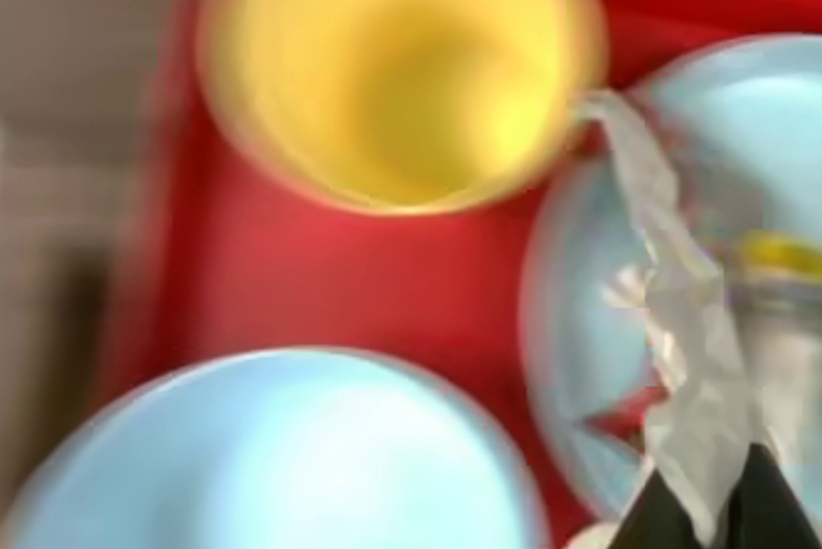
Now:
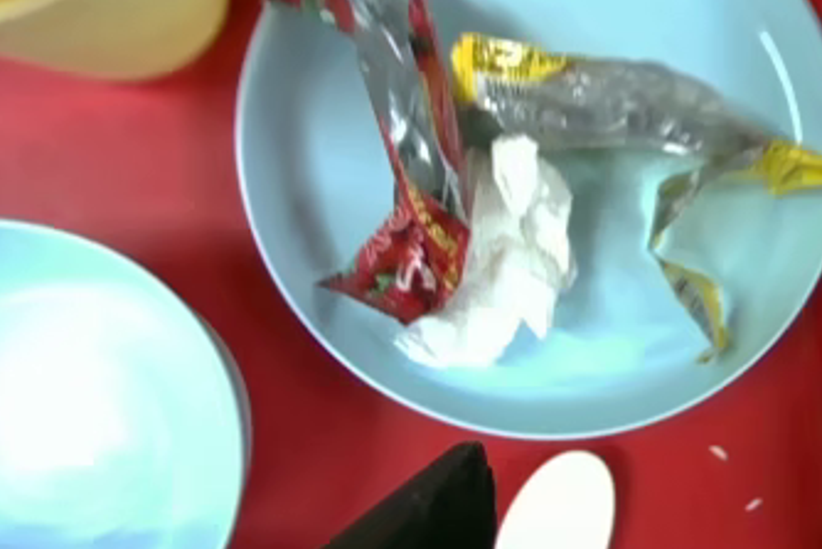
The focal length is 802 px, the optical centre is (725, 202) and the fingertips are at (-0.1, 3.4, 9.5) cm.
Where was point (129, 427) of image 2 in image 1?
[394, 527]
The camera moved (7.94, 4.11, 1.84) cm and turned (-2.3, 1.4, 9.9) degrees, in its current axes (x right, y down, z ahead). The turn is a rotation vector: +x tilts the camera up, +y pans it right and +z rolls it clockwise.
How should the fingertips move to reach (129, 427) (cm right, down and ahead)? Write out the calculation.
Match in image 1: (394, 527)
Lens distortion: small
Without the rotation = (394, 527) rotated by (2.3, -1.4, -9.9) degrees = (435, 546)
Disparity in x = 435 - 129 = 306 px
Pixels from centre = 435 - 725 = -290 px
Depth = (focal length * move right - pixels from centre * move ahead) / disparity = (802 * 7.94 - (-290) * 1.84) / 306 = (6367.88 - (-533.6)) / 306 = 6901.48 / 306 = 22.6 cm
Right of the camera: about -17.1 cm
Down from the camera: about 6.4 cm
From the fingertips = (right, down, depth) - fingertips = (-17.1, 6.4, 22.6) - (-0.1, 3.4, 9.5) = (-17.0, 3.0, 13.1) cm
Between the fingers? no
